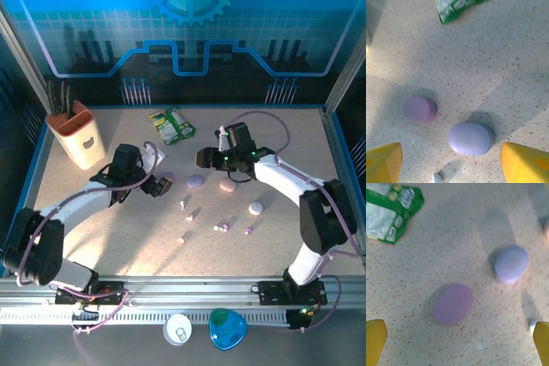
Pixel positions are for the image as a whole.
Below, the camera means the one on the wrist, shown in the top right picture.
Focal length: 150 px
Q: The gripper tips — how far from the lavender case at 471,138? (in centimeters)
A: The lavender case at 471,138 sits 10.2 centimetres from the gripper's fingertips.
